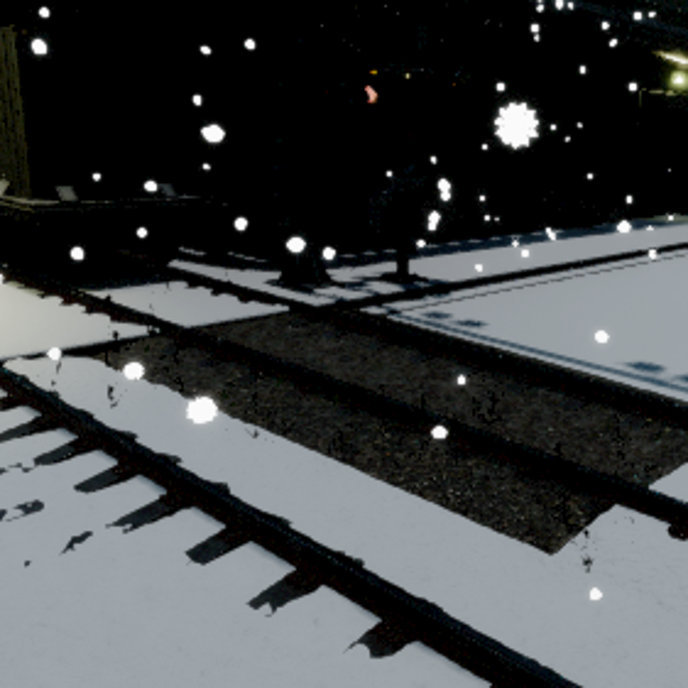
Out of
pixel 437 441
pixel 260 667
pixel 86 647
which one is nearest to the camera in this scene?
pixel 260 667

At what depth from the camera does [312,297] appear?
13698 mm

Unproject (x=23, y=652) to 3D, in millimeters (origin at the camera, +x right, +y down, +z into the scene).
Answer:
(-1718, 1728, 4909)

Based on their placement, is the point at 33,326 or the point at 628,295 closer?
the point at 33,326

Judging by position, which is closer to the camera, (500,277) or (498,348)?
(498,348)

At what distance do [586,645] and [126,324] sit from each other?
8.90m

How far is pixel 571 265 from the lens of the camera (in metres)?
17.5

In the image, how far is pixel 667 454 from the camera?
24.0ft

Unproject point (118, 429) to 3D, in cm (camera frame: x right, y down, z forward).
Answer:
(-204, 82, 815)

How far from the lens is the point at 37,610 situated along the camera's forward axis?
5312 millimetres

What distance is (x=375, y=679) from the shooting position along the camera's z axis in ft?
14.5

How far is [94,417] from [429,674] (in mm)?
5120

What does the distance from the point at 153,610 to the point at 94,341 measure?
6340 millimetres

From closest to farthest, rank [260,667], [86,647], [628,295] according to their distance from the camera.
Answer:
[260,667] → [86,647] → [628,295]

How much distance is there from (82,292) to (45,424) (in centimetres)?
527

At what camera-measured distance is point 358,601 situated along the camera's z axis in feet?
16.7

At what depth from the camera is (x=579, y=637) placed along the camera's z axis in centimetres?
458

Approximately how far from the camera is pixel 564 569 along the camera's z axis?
5.54 meters

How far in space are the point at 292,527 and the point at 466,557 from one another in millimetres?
1336

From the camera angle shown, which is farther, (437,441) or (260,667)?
(437,441)

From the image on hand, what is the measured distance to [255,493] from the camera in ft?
21.9

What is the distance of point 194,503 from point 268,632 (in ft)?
5.86

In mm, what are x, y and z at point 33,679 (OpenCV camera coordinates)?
(-1581, 1785, 4657)
